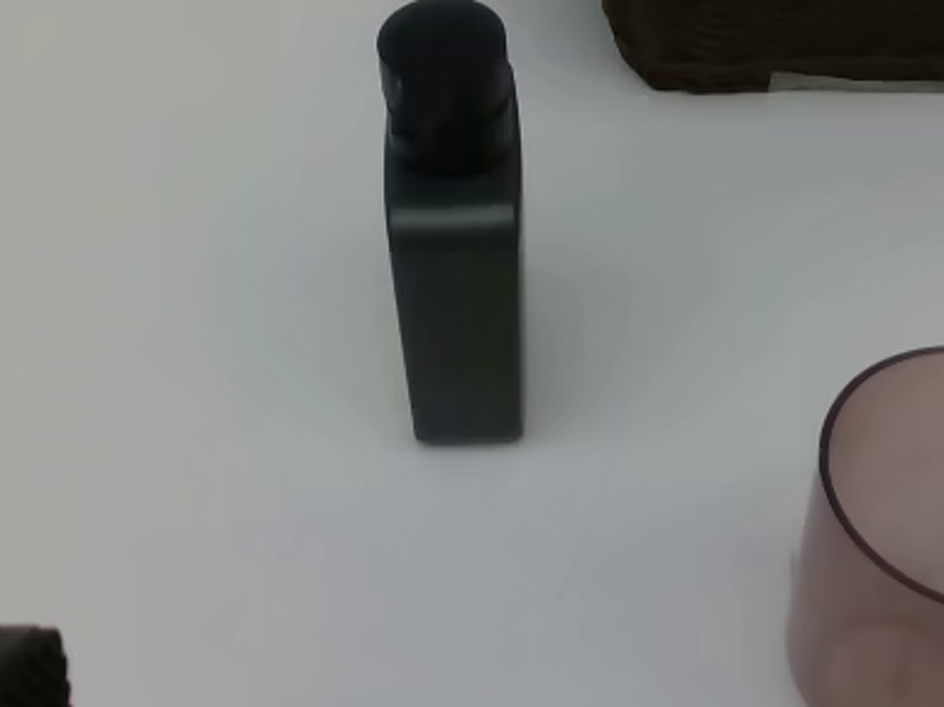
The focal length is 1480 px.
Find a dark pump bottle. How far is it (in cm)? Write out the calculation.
Pixel: (451, 155)
Edges: (388, 223), (522, 219)
Size in the image = sqrt((522 - 388)^2 + (223 - 219)^2) = 134 px
Physical size: about 3.2 cm
Distance from the camera = focal length * physical size / size in the image = 1480 * 3.2 / 134 = 35.3 cm
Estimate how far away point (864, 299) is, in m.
0.471
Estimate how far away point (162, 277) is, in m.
0.483
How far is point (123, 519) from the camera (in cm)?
42.4
